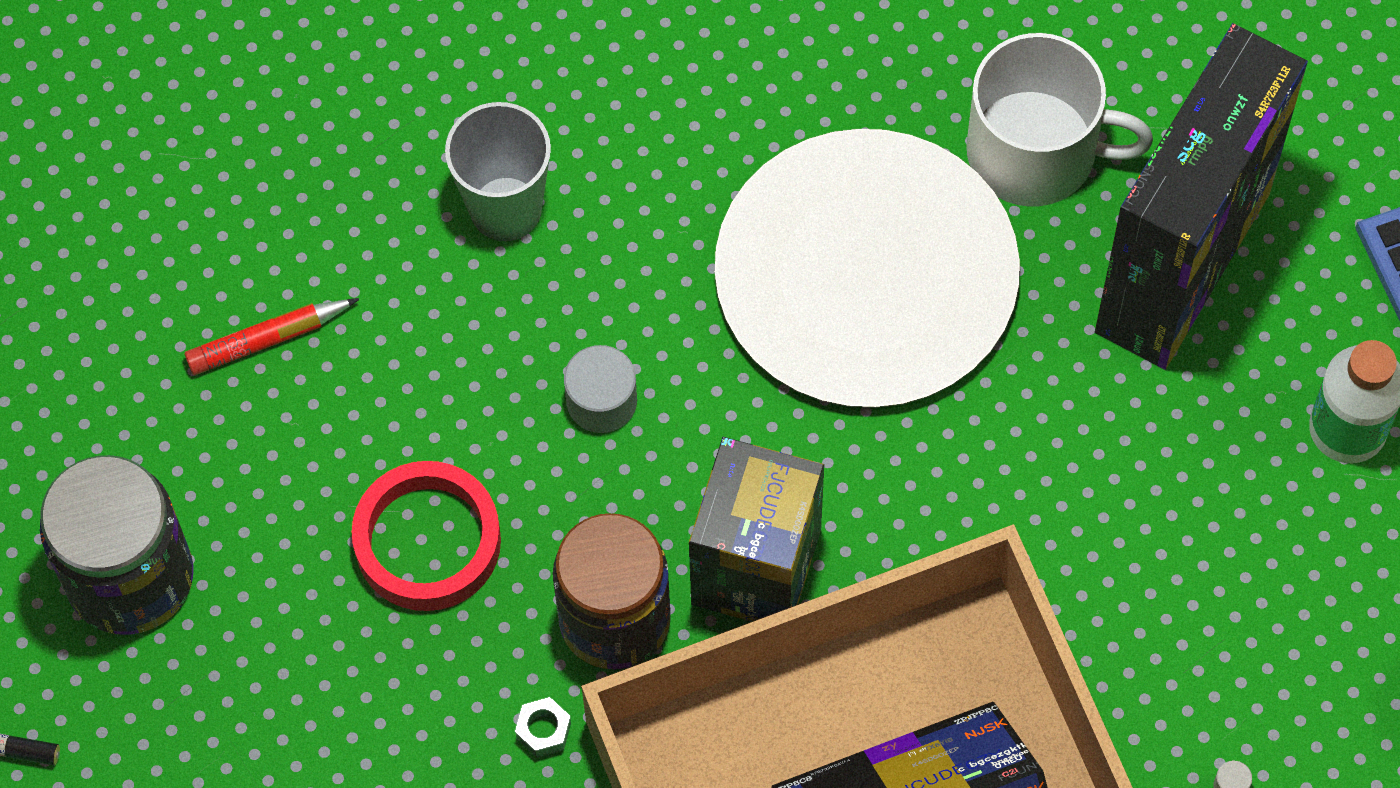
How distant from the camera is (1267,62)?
250.8cm

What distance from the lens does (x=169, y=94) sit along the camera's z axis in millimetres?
2736

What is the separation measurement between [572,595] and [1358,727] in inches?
20.69

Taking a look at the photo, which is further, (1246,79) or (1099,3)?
(1099,3)

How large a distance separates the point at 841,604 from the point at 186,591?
17.21 inches

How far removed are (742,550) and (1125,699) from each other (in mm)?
285

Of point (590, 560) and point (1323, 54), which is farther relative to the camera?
point (1323, 54)

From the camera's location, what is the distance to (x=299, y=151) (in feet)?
8.917

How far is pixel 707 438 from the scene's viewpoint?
2632 mm

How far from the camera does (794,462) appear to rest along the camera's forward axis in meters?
2.495

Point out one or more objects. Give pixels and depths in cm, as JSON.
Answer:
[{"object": "box", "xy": [1198, 195], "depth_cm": 247.3}]

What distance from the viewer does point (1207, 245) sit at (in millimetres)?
2509

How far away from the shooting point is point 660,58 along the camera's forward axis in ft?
8.998

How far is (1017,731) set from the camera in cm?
254.8

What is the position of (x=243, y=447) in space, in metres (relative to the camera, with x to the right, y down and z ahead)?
(-0.309, 0.036, 2.634)

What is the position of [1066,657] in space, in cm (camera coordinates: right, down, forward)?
(23.4, 16.9, 249.1)

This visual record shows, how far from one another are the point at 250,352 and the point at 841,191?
42.2 centimetres
